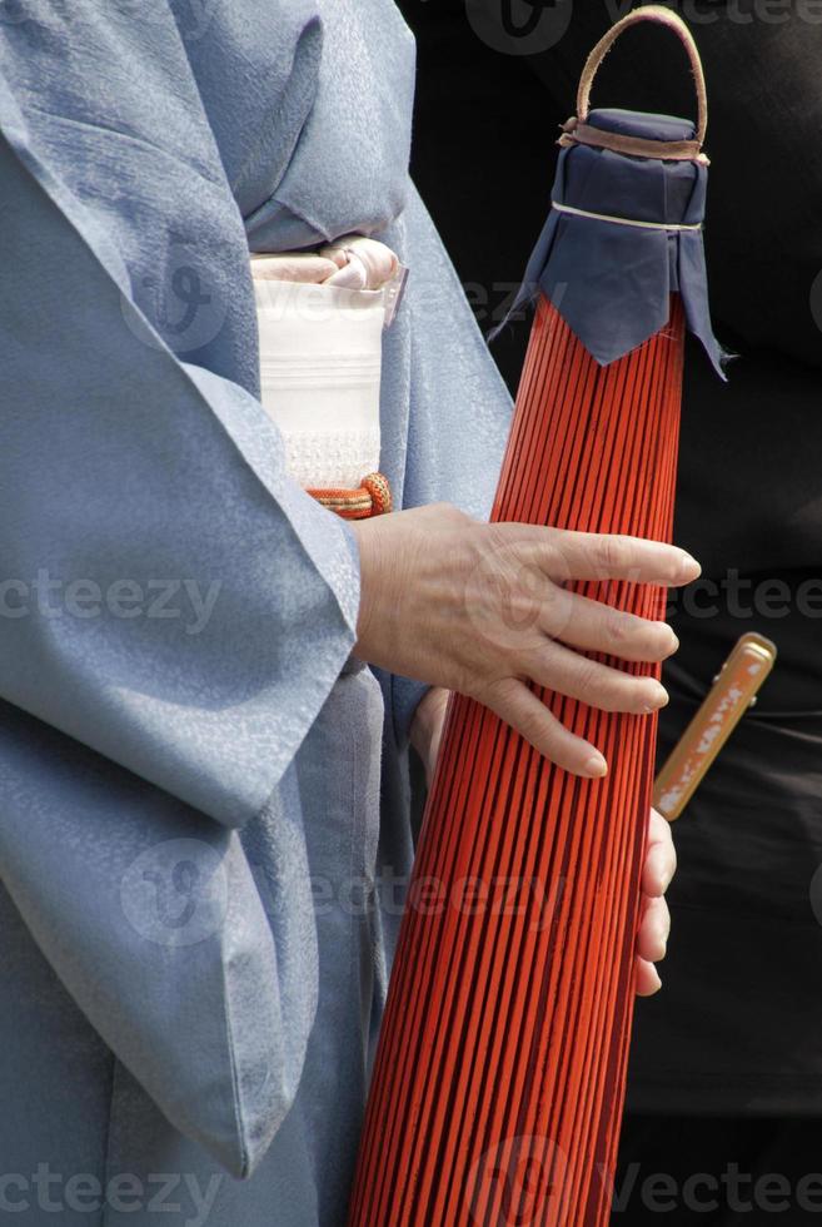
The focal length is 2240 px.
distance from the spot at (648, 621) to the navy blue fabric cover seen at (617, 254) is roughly 0.7 feet
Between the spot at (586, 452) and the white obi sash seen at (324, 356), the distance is 0.6 feet.
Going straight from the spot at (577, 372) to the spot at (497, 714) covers 0.7 feet.
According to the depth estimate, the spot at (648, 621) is 4.2 feet from the camera.
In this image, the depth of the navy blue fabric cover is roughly 4.2 feet.
